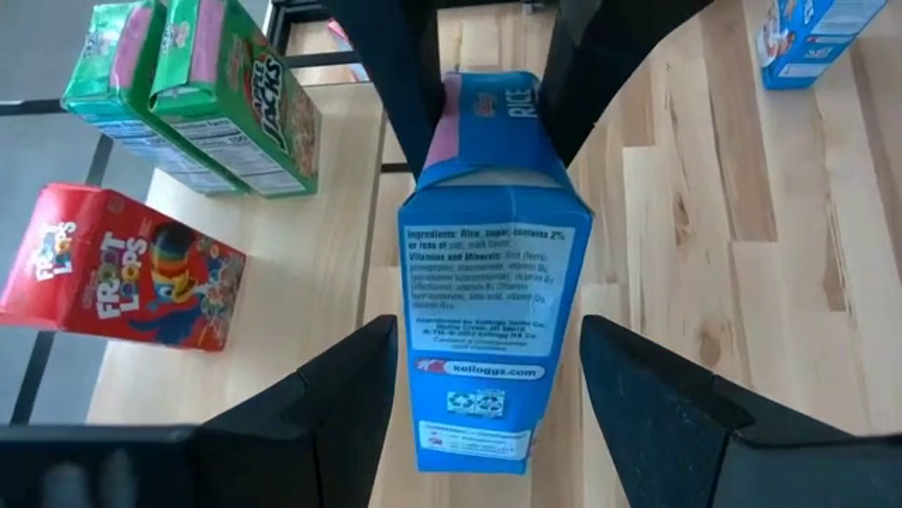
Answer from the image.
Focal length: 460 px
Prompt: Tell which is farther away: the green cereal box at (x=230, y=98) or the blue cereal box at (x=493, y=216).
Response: the green cereal box

